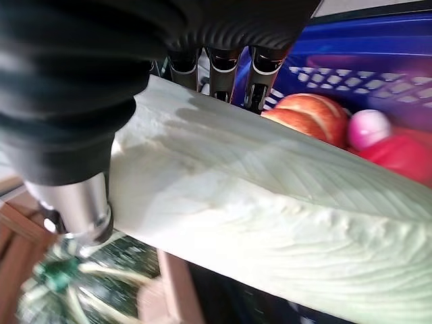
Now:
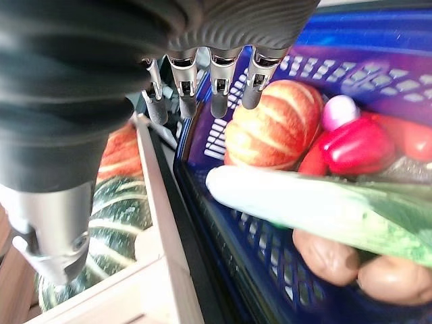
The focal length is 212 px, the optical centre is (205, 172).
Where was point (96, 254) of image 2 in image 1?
[89, 307]
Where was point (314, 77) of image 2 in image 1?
[341, 88]
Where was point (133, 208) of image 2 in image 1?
[134, 246]
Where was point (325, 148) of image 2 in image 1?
hidden
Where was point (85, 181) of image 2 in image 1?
on the gripper
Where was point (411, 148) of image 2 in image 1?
out of view
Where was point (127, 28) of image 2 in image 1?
on the gripper
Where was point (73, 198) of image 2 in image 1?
on the gripper
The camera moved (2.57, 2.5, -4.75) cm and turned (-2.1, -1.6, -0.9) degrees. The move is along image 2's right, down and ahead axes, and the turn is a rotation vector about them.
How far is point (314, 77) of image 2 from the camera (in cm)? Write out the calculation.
Match in image 1: (341, 88)
Lens distortion: small
Corrected for the turn = (341, 88) rotated by (2.1, 1.6, 0.9) degrees = (353, 79)
Disparity in x = 353 - 314 = 39 px
Pixels from centre = 353 - 205 = 148 px
Depth = (focal length × move right - pixels from centre × move ahead) / disparity = (212 × 2.57 - 148 × (-4.75)) / 39 = (544.84 - (-703)) / 39 = 1247.84 / 39 = 32.0 cm
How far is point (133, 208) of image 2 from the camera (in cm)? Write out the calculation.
Match in image 1: (134, 246)
Lens distortion: small
Corrected for the turn = (134, 246) rotated by (2.1, 1.6, 0.9) degrees = (140, 236)
Disparity in y = 236 - 208 = 28 px
Pixels from centre = 236 - 172 = 64 px
Depth = (focal length × move down - pixels from centre × move ahead) / disparity = (212 × 2.5 - 64 × (-4.75)) / 28 = (530 - (-304)) / 28 = 834 / 28 = 29.8 cm
